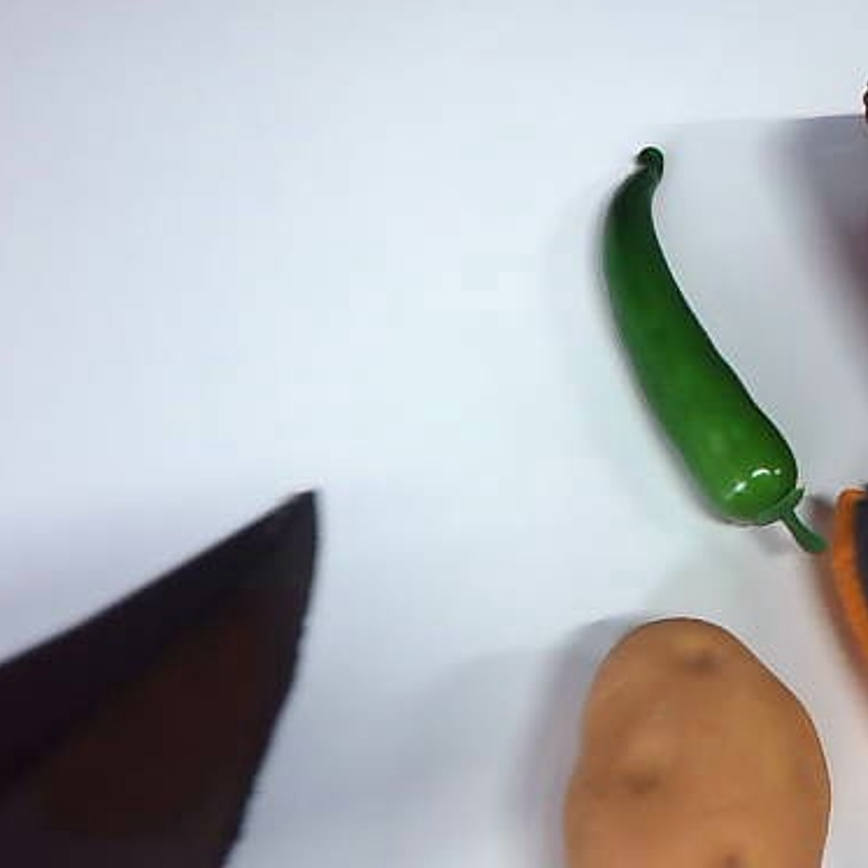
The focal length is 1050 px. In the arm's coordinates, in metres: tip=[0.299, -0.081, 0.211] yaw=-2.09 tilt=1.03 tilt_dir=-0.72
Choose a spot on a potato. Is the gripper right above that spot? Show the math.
Potato: pixel (699, 773)
Spot straight below the gripper: (364, 828)
Offset right in the picture ≈ 0.066 m
Offset up in the picture ≈ 0.002 m
Picture right, in the arm's axes = (cos(yaw), sin(yaw)) = (cos(-2.09), sin(-2.09)) = (-0.496, -0.868)
Picture up, in the arm's axes = (-sin(yaw), cos(yaw)) = (0.868, -0.496)
Move = offset right · picture right + offset up · picture up = 0.066 · (-0.496, -0.868) + 0.002 · (0.868, -0.496) = (-0.031, -0.058) m
Goal = tip + move = (0.299, -0.081) + (-0.031, -0.058) = (0.268, -0.139) m
Distance to move = √((-0.031)² + (-0.058)²) = 0.066 m
Lined up (within 0.02 m)? 0.066 ≥ 0.02, so no
